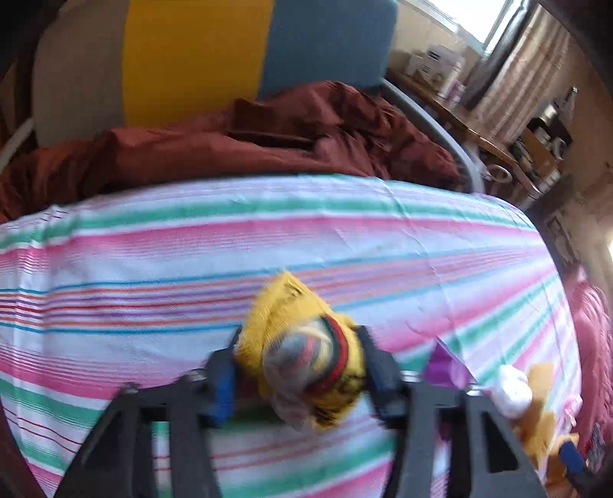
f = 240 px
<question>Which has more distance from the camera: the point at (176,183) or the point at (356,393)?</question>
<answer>The point at (176,183)</answer>
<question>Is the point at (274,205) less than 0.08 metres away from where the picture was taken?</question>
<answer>No</answer>
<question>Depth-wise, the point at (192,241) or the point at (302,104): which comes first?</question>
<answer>The point at (192,241)</answer>
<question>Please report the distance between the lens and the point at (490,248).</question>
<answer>Approximately 0.232 metres</answer>
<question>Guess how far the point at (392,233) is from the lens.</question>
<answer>Approximately 0.187 metres</answer>
